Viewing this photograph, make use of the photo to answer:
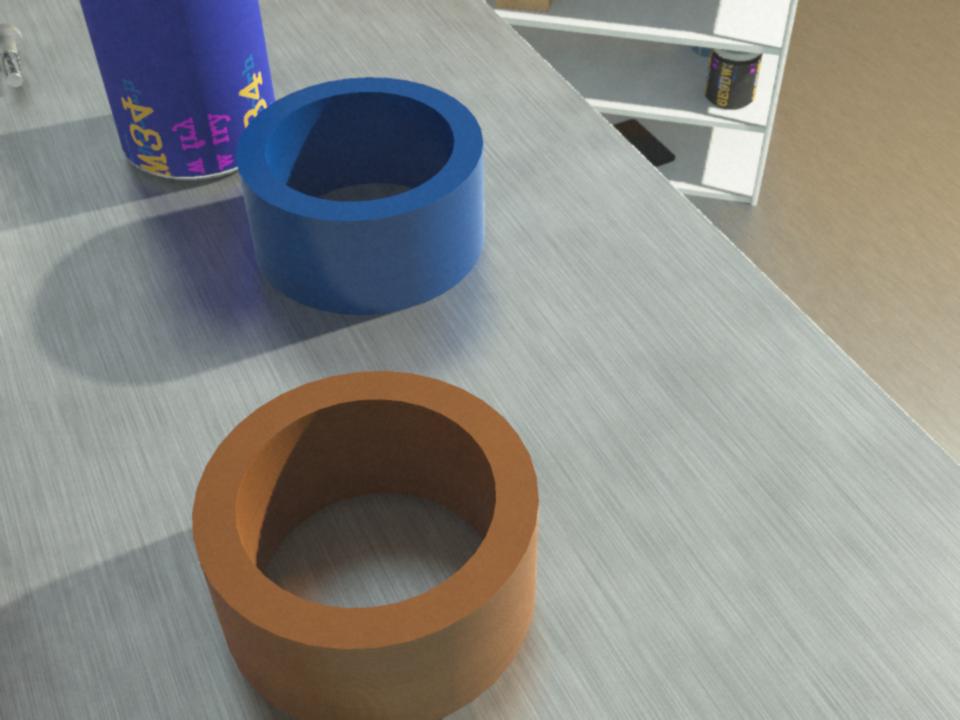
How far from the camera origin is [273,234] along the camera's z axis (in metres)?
0.440

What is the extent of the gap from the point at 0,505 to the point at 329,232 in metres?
0.151

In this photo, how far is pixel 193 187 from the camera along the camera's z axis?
1.691 feet

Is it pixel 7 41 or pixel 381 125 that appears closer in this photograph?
pixel 381 125

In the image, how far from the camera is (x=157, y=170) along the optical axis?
0.513 meters

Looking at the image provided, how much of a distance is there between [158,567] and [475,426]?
11.7 centimetres

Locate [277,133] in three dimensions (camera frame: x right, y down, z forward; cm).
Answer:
(-8.4, -9.4, 46.7)

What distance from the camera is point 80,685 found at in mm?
342

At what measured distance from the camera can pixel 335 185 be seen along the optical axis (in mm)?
511

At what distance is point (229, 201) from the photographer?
508mm

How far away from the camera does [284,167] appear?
480 millimetres

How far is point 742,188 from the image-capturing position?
78.18 inches

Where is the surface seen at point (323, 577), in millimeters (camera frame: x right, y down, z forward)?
(-51, 71, 367)

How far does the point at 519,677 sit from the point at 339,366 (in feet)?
0.483

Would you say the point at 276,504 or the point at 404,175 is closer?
the point at 276,504

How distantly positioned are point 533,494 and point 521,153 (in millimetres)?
242

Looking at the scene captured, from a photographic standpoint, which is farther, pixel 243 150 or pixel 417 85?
pixel 417 85

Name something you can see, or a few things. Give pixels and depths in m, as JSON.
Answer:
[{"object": "bolt", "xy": [10, 53], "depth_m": 0.578}]
